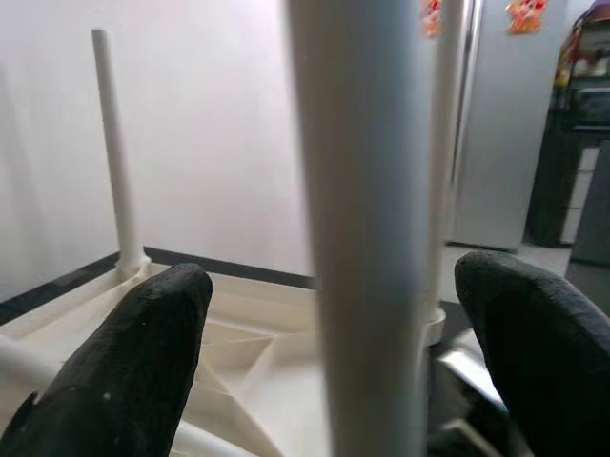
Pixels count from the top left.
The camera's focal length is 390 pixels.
How much distance separates the camera from the surface at (356, 306) in mm?
It's about 83 mm away.
Where along the depth axis is the surface at (517, 266), counting from the camera in mm?
The camera is 82 mm from the surface at (517, 266).
dist the surface at (380, 227) to the surface at (393, 322) in mm?
~23 mm
Please compute the straight-line distance between the surface at (576, 308) and the surface at (356, 306). Measure in mm.
The distance is about 40 mm.
How far is the surface at (530, 438) away from the surface at (359, 208) in mm?
Roughly 52 mm.
How far does the camera sit from the surface at (380, 227) in mm?
The camera is 78 mm from the surface at (380, 227).
Let me know the depth of the surface at (530, 438). Measure in mm.
It's 70 mm away.
depth from camera for the surface at (393, 322)
Measure in mm.
Maybe 86 mm.
